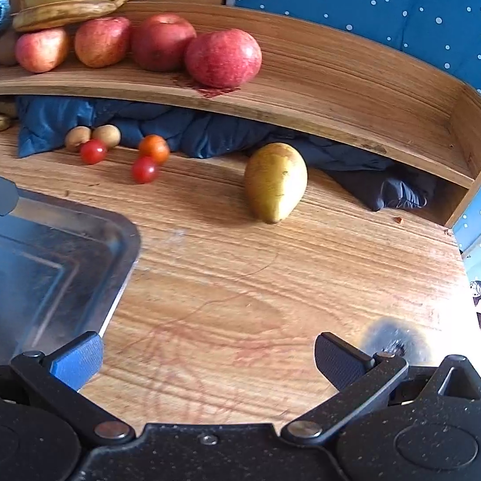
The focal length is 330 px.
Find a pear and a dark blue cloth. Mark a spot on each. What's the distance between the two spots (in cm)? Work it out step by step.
Pear: pixel (276, 170), depth ~ 24.2 cm
Dark blue cloth: pixel (194, 133), depth ~ 30.4 cm
Gap in the image plane ~ 8.5 cm
Depth gap = 30.4 - 24.2 = 6.2 cm
Total distance = sqrt(gap in the image plane**2 + depth gap**2) = sqrt(8.5**2 + 6.2**2) = 10.5 cm
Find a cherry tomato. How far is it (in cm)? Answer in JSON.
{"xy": [152, 145], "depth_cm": 28.6}
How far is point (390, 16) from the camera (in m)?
0.238
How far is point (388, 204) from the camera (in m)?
0.289
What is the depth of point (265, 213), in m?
0.247
